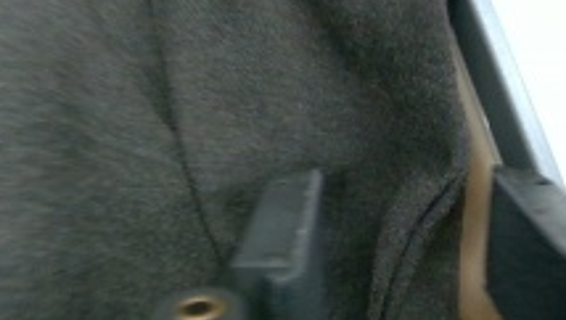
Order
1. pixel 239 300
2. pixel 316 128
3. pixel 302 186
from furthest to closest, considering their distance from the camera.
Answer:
pixel 316 128 → pixel 302 186 → pixel 239 300

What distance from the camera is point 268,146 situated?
0.137 metres

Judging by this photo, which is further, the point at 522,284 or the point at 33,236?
the point at 33,236

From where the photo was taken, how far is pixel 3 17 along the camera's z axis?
165mm

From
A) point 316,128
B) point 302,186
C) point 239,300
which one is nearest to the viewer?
point 239,300

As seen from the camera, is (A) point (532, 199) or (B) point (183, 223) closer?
(A) point (532, 199)

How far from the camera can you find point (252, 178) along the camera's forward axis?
133 mm

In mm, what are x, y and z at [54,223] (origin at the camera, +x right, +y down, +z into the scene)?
(-47, 13, 125)

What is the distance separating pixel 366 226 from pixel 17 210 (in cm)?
7.4

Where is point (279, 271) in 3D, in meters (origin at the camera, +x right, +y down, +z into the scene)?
(0.000, 0.015, 0.076)

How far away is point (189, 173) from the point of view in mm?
137

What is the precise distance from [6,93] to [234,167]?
0.185 feet

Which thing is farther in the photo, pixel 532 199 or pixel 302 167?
pixel 302 167

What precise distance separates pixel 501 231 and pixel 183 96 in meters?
0.087

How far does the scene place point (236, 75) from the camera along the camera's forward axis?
146 mm

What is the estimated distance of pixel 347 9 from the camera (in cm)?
13.4

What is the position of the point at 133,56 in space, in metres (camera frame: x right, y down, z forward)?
(-0.041, -0.029, 0.170)

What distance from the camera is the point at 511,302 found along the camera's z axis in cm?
8.7

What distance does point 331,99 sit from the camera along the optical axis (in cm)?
14.0

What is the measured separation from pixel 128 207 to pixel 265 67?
0.153ft

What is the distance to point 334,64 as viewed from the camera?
0.142 m

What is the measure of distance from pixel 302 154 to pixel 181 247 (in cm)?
3.4

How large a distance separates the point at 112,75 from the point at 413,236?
9.2 centimetres
